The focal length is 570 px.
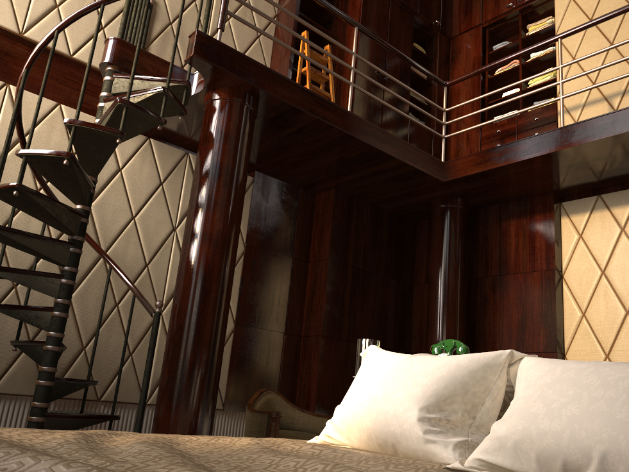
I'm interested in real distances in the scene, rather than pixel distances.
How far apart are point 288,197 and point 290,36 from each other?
4.33 feet

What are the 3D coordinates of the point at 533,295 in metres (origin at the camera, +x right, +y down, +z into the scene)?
(1.65, 0.45, 4.27)

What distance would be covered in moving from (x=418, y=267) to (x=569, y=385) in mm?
4132

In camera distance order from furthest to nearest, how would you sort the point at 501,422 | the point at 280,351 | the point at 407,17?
the point at 407,17
the point at 280,351
the point at 501,422

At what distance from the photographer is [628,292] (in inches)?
152

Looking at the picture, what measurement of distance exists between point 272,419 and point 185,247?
1.11 metres

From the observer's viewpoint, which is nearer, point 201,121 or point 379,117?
point 201,121

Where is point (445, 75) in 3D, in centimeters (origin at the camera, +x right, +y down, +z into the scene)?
(131, -161, 568)

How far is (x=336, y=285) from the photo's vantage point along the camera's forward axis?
15.0 ft

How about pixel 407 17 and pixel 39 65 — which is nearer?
pixel 39 65

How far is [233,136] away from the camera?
3.27 m

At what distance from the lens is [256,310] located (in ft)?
14.1

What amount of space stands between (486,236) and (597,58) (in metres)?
1.64

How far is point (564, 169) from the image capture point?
396cm

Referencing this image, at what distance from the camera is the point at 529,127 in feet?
15.9

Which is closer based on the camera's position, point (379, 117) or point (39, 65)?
point (39, 65)

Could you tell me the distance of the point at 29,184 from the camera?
340 cm

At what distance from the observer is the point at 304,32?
458cm

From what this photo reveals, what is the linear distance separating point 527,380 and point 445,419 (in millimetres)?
219

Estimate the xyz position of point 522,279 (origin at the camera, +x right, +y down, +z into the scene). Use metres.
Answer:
(1.60, 0.33, 4.38)

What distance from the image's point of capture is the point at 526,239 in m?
4.44

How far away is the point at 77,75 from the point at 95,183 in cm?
113

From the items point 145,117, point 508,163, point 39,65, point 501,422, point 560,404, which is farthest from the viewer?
point 508,163
